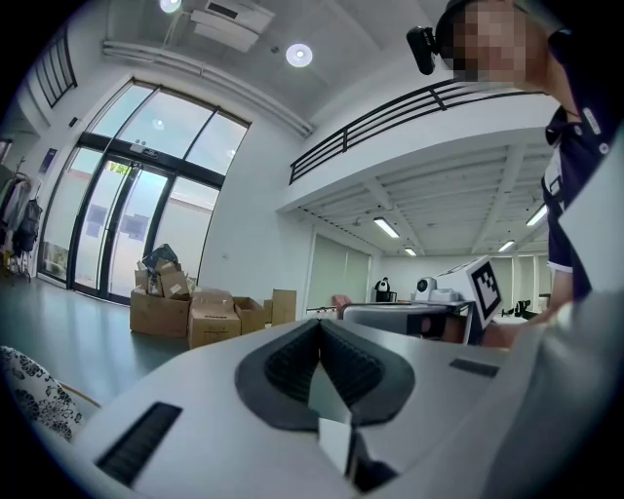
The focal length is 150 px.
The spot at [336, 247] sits 4.5 meters from the camera.
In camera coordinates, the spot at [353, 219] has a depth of 3.6 meters.
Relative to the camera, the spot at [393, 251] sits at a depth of 5.9 meters.
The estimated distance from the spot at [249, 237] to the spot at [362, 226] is 2.9 meters.
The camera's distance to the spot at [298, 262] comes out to 3.5 meters.
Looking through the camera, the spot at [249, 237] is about 2.7 meters away.
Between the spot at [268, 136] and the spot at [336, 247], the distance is 3.6 meters.
